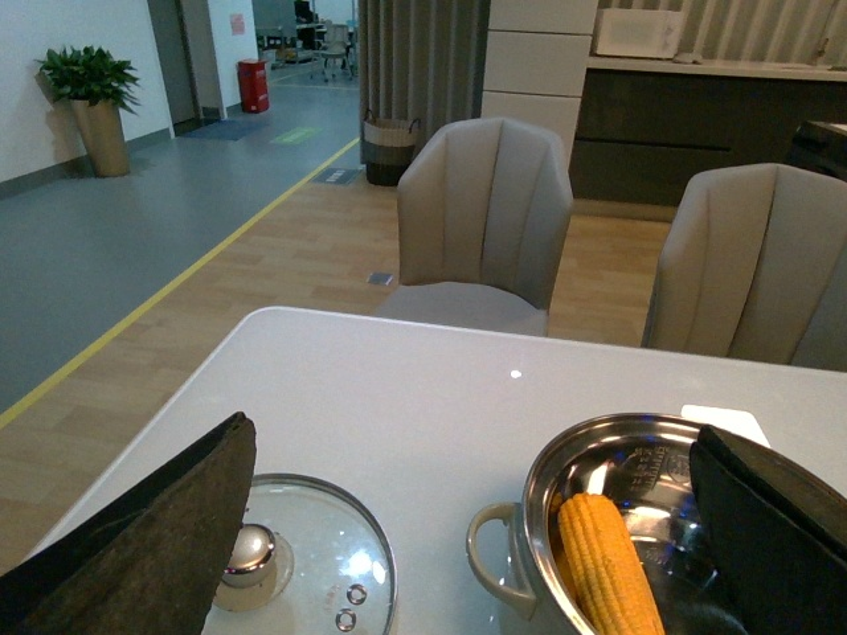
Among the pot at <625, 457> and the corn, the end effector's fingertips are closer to the corn.
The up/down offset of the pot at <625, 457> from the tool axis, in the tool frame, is 238 mm down.
